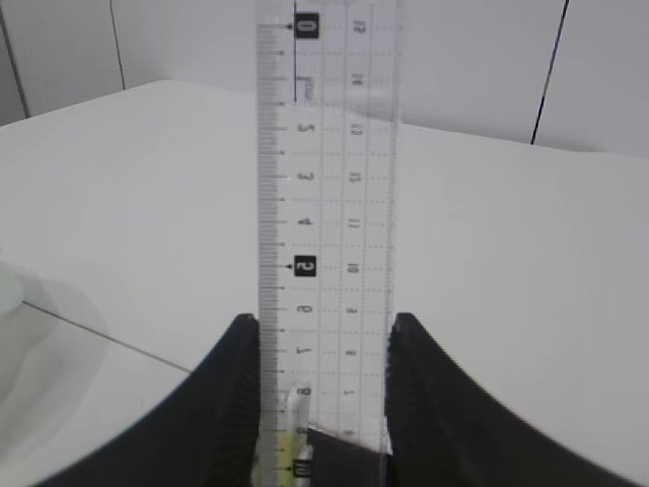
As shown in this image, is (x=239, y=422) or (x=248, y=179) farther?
(x=248, y=179)

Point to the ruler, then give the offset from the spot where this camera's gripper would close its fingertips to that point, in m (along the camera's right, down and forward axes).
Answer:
[327,203], offset (0.001, -0.030, -0.013)

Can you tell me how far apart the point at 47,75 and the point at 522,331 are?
1131mm

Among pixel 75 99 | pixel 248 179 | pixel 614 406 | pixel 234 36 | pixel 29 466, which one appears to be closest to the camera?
pixel 29 466

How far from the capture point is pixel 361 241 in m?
0.111

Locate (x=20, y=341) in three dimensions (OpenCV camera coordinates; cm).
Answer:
(-20.8, 8.0, 34.2)

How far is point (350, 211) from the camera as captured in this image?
10.9cm

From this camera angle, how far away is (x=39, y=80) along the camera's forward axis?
1120mm

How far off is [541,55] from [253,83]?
1.538 feet

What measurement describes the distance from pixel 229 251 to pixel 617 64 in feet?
1.799

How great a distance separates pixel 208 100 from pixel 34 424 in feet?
2.146

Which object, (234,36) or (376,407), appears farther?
(234,36)

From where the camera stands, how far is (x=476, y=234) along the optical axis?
48.2 centimetres

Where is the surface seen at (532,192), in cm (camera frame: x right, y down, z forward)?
(23.5, -3.6, 57.0)

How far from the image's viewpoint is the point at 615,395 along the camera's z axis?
0.310 m

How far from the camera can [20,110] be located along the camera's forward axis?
118.3cm

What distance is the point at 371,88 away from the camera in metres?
0.106

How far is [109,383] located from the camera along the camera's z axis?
312 mm
